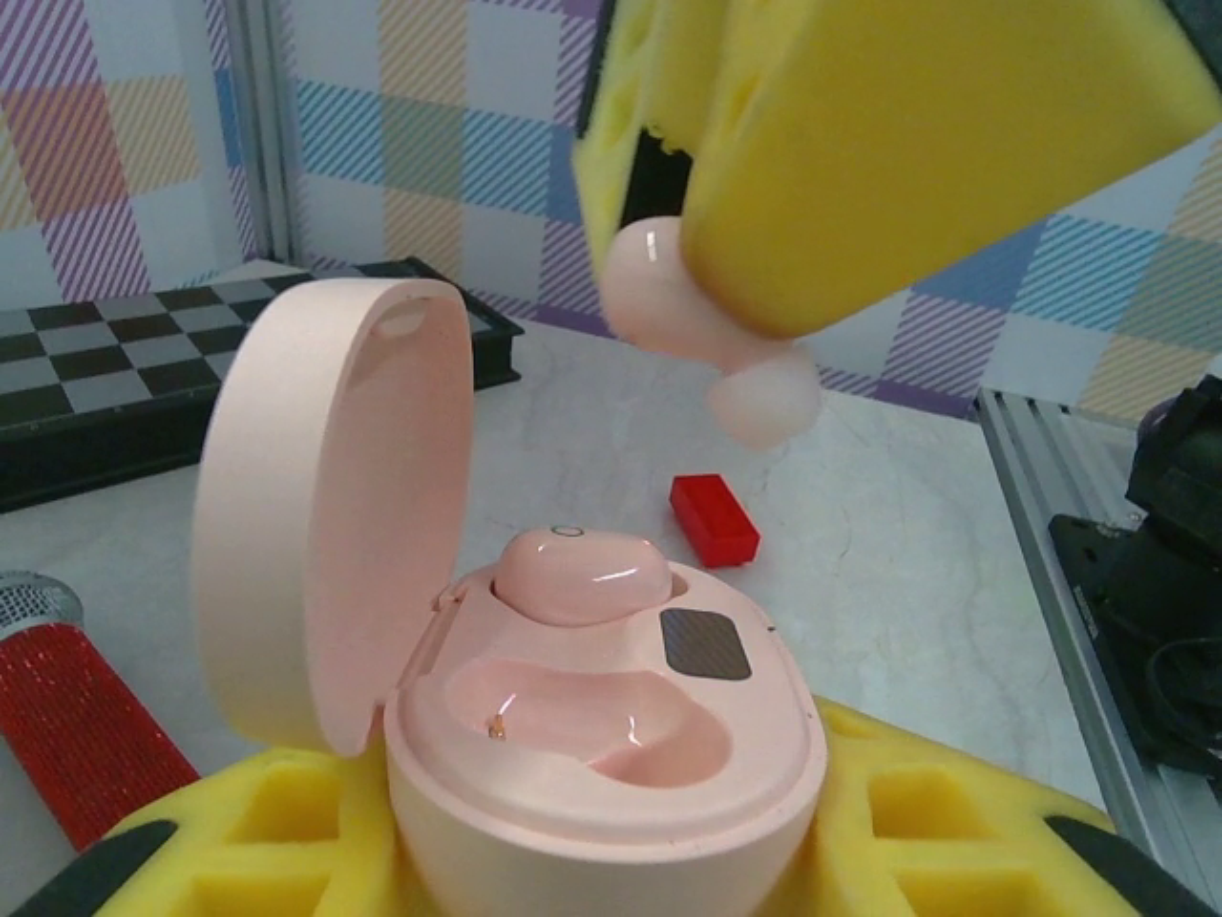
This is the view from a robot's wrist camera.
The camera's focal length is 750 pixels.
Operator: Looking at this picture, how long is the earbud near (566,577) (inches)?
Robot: 0.8
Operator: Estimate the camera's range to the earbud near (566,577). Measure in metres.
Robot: 0.085
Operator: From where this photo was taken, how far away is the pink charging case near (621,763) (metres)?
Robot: 0.067
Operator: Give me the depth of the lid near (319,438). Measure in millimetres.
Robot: 59
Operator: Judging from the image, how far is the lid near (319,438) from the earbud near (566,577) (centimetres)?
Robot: 3.5
